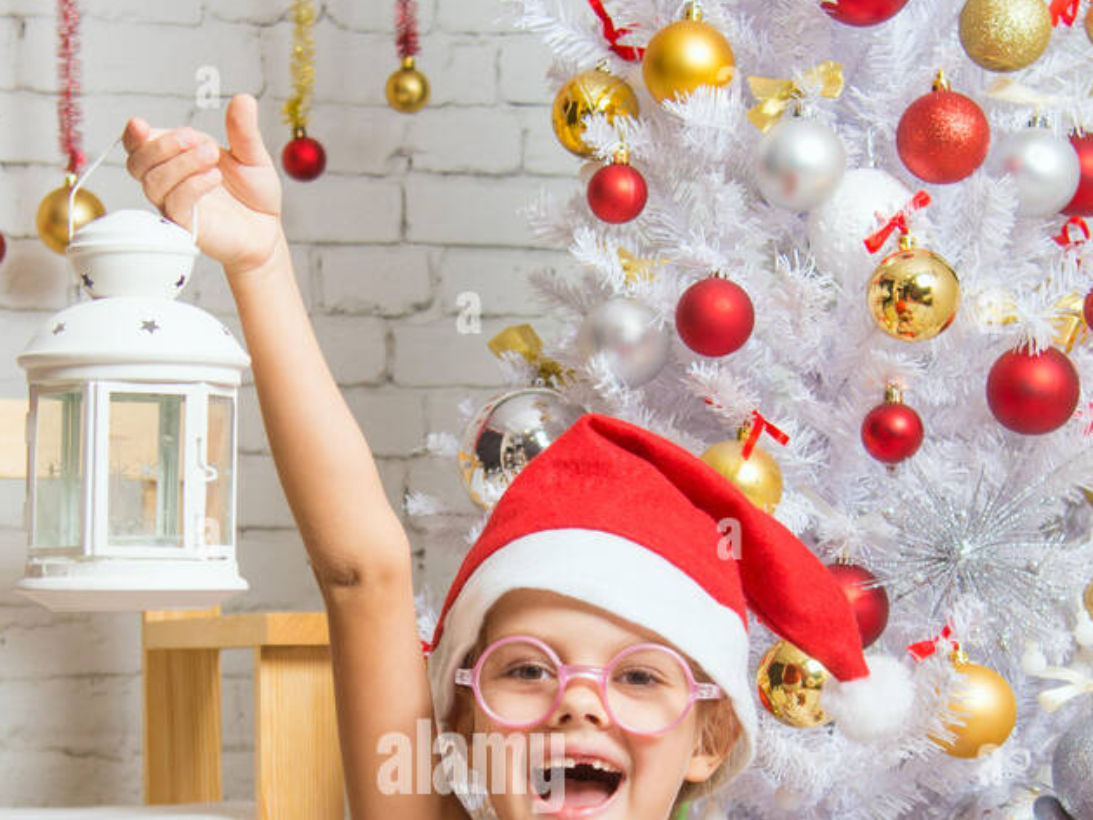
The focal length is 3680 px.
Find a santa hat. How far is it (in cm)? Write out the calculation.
Position in the image: (666, 574)
Edge pixels: (492, 511), (907, 680)
Apparent span = √((907 − 492)² + (680 − 511)²) = 448 px
True span ≈ 28.5 cm
Distance from the camera = focal length × true span ÷ apparent span = 3680 × 28.5 ÷ 448 = 234.1 cm
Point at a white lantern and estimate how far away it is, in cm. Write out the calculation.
Position in the image: (132, 428)
Edge pixels: (132, 211), (132, 607)
Apparent span = 607 − 211 = 396 px
True span ≈ 25.9 cm
Distance from the camera = focal length × true span ÷ apparent span = 3680 × 25.9 ÷ 396 = 240.7 cm
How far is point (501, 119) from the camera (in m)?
3.489
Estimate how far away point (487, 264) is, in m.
3.495
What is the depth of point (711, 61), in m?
2.784
